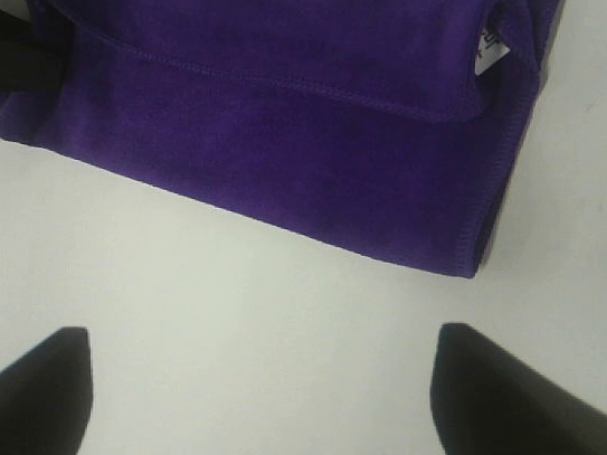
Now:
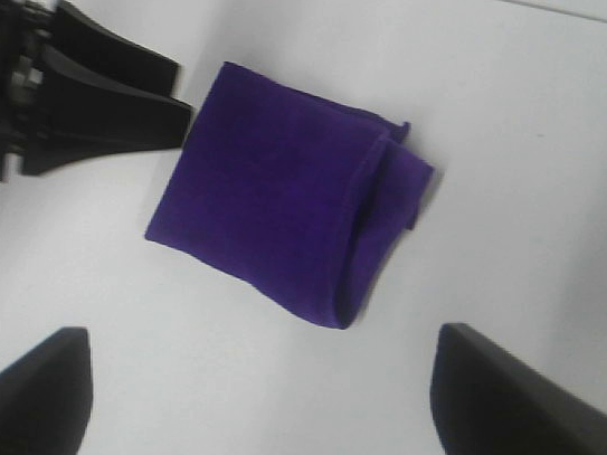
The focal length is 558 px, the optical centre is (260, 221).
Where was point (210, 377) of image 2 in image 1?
[274, 365]
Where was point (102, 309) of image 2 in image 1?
[136, 275]
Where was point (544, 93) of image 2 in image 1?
out of view
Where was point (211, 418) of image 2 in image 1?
[279, 416]
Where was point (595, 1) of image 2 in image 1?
out of view
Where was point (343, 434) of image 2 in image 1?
hidden
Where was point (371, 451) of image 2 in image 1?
out of view
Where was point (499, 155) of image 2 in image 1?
out of view
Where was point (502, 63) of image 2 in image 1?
out of view
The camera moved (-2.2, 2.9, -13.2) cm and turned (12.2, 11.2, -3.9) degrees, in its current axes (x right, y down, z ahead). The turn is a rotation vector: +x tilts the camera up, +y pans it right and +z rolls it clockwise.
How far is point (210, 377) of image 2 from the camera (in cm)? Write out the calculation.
In image 1: (274, 365)
Lens distortion: small
Without the rotation = (274, 365) rotated by (-12.2, -11.2, 3.9) degrees = (145, 502)
Parallax in y = 502 - 377 = 125 px
Pixels from centre = 502 - 221 = 281 px
Depth = (focal length × move down - pixels from centre × move ahead) / parallax = (558 × 2.9 - 281 × (-13.2)) / 125 = (1618.2 - (-3709.2)) / 125 = 5327.4 / 125 = 42.6 cm
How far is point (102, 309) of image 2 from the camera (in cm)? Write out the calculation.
In image 1: (136, 275)
Lens distortion: small
Without the rotation = (136, 275) rotated by (-12.2, -11.2, 3.9) degrees = (-3, 394)
Parallax in x = -3 - 102 = -105 px
Pixels from centre = -3 - 260 = -263 px
Depth = (focal length × move right - pixels from centre × move ahead) / parallax = (558 × (-2.2) - (-263) × (-13.2)) / (-105) = (-1227.6 - 3471.6) / (-105) = -4699.2 / (-105) = 44.8 cm
